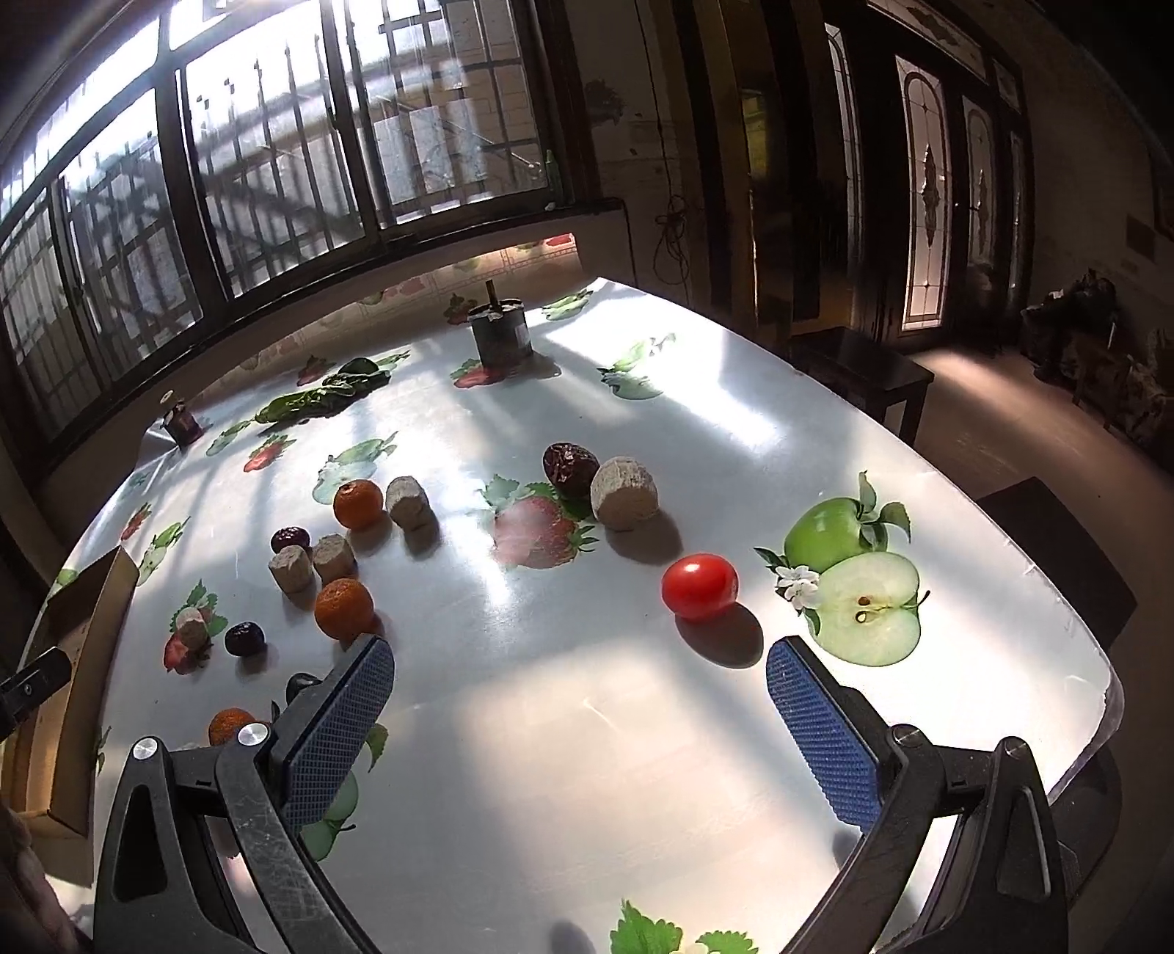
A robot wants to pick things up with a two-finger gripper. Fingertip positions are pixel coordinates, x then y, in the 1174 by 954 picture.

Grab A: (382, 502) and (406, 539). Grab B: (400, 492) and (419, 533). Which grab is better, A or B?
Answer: B

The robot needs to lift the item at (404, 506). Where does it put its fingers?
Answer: [[384, 522], [440, 500]]

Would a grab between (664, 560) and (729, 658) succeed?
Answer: Yes

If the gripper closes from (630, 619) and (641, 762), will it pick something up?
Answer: No

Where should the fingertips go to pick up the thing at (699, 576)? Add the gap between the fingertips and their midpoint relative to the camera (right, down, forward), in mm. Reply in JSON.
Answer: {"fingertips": [[690, 547], [695, 672]], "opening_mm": 67, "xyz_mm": [49, 42, 186]}

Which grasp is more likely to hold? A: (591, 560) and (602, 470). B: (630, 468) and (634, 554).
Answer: B

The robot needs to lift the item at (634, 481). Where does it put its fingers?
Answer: [[575, 514], [676, 500]]

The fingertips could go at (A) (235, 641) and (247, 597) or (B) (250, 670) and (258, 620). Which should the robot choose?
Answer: B

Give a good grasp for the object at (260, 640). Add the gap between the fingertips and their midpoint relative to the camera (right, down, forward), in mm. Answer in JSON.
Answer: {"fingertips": [[219, 665], [282, 627]], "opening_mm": 56, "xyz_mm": [-195, 83, 204]}

